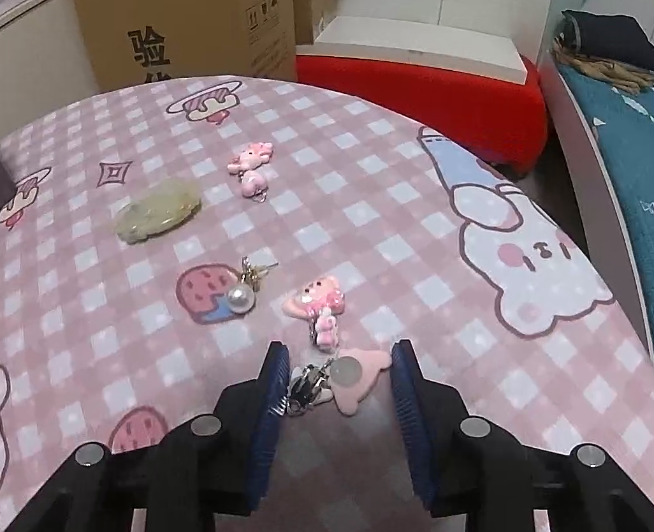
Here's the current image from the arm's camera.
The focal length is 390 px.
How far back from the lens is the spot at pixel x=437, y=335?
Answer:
about 13.4 centimetres
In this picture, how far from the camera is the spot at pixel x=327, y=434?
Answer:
about 11.6 centimetres
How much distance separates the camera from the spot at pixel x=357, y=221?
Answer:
about 16.8 centimetres
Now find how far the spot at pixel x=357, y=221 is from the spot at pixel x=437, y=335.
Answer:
about 6.1 centimetres
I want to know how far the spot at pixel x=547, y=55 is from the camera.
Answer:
about 102.1 centimetres
